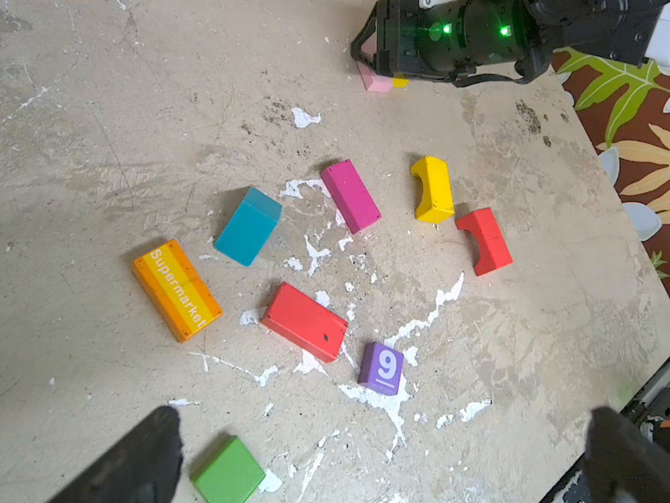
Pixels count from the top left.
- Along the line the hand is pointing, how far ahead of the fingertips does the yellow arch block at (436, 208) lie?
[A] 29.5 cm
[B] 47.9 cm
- [A]
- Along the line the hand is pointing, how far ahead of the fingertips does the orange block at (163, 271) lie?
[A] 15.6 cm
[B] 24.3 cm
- [A]
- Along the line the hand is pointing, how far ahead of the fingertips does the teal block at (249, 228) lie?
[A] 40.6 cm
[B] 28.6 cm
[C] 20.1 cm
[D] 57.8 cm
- [C]
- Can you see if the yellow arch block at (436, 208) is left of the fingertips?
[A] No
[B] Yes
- [A]
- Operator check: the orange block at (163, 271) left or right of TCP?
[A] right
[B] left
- [B]
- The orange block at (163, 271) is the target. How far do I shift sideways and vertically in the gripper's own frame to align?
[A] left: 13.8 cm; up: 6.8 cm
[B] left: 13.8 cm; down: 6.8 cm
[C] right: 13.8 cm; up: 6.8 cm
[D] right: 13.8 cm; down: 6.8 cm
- [B]
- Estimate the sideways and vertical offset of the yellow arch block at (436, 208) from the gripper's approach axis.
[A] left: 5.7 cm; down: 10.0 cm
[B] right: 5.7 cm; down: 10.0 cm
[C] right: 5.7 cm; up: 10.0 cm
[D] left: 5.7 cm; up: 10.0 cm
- [B]
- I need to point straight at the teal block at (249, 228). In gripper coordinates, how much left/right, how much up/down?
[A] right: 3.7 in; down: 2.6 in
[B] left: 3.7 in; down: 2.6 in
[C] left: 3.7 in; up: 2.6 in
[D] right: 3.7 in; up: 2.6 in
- [B]
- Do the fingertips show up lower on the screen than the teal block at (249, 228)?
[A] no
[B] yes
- [B]
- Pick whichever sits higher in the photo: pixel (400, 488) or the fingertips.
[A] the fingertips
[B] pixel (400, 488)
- [A]
